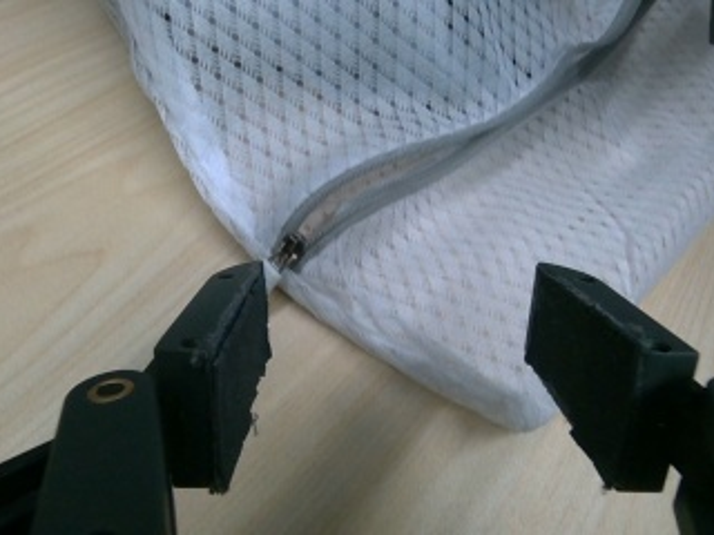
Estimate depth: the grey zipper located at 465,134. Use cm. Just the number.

16.7

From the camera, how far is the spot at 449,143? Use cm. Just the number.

16.5

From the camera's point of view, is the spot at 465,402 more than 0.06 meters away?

yes

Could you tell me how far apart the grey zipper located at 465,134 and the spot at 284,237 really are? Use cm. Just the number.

7.3

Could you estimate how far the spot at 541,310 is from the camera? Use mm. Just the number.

95

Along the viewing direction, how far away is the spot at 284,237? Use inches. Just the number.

5.7

